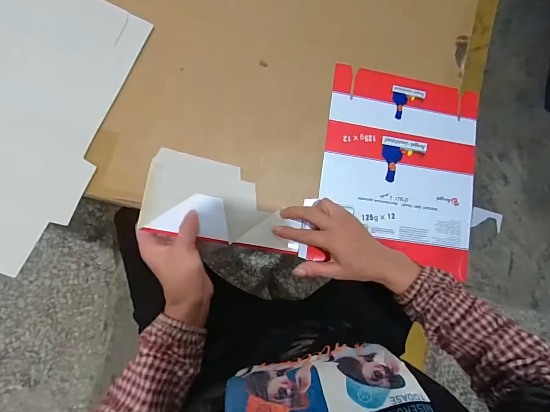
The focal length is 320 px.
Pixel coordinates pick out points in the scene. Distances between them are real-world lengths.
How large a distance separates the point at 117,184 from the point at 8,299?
3.229 feet

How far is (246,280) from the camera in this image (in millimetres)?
1152

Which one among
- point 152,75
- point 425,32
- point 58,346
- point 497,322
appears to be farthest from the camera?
point 58,346

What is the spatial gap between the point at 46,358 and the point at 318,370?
120.5 cm

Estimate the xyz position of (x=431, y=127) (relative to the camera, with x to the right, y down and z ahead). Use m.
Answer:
(0.241, -0.121, 0.479)

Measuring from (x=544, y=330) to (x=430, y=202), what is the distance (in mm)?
1344

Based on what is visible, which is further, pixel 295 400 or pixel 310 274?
pixel 310 274

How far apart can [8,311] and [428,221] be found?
1291mm

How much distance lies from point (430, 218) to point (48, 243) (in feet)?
3.87

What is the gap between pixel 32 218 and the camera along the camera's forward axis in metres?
0.43

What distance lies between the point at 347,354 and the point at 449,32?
513 millimetres

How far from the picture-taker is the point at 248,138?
47.6 cm

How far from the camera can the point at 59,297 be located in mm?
1107

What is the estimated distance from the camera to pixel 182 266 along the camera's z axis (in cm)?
36.2

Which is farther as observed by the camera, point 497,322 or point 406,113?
point 406,113

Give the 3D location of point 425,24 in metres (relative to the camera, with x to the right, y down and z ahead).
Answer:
(0.245, -0.296, 0.508)

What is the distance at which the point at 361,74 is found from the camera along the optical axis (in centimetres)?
47.6

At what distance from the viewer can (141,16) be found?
0.45 metres

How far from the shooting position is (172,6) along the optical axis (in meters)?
0.47

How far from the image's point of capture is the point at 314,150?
0.47 m

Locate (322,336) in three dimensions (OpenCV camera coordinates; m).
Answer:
(0.062, 0.166, 0.406)

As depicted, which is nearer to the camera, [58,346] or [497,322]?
[497,322]

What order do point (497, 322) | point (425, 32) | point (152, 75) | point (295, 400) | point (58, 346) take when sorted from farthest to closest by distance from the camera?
point (58, 346), point (425, 32), point (152, 75), point (497, 322), point (295, 400)
